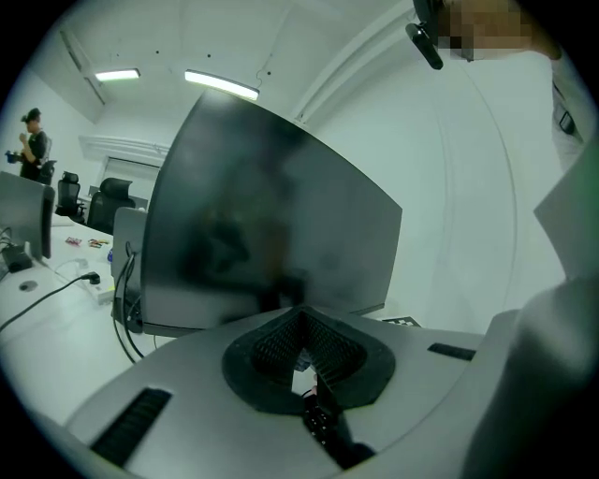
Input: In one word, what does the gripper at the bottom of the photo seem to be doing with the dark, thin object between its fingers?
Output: Grasping
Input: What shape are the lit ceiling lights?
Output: They are long, narrow rectangles.
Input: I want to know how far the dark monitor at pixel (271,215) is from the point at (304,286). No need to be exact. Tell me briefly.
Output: It comes to 135 millimetres.
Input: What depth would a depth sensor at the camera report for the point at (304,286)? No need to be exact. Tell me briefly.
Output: I'd say 242 millimetres.
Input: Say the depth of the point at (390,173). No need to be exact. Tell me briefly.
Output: 783 millimetres, roughly.
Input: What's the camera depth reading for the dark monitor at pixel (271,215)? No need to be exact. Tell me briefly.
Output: I'd say 199 millimetres.
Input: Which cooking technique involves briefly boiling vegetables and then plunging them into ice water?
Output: Blanching
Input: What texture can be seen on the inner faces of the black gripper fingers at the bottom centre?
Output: They have a ridged, grid-like texture.
